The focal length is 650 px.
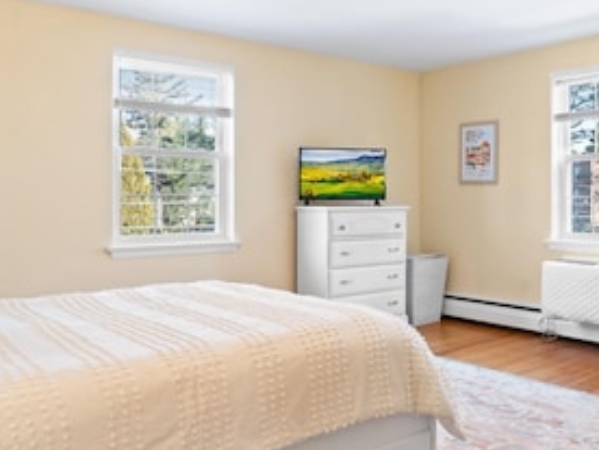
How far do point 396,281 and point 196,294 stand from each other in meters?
2.54

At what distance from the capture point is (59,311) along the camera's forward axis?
3.01 m

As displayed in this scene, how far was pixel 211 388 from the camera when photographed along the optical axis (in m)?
2.13

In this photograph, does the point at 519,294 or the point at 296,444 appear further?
the point at 519,294

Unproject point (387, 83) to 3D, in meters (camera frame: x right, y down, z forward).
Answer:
(0.84, -1.34, 6.01)

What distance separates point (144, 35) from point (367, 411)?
330 centimetres

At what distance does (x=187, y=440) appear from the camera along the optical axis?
207cm

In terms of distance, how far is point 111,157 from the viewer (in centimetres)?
463

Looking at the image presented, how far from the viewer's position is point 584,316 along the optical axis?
4566 mm

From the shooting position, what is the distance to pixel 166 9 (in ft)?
14.3

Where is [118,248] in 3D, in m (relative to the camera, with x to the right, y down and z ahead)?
(-1.18, 0.14, 4.67)

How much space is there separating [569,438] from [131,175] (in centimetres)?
330

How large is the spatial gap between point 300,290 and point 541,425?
2.57m

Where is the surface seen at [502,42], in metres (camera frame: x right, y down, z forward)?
(1.61, -1.45, 4.90)

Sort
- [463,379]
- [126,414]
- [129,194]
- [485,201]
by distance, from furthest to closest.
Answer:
[485,201]
[129,194]
[463,379]
[126,414]

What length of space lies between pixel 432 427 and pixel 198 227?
286 cm

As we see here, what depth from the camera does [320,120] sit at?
5585 millimetres

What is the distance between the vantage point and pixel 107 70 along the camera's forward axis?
4569 millimetres

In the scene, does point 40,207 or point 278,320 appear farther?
point 40,207

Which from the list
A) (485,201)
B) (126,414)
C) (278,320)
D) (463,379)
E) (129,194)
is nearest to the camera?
(126,414)

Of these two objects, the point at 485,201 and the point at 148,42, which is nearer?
the point at 148,42

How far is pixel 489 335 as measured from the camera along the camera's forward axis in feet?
17.3

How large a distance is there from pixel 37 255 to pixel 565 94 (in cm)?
398
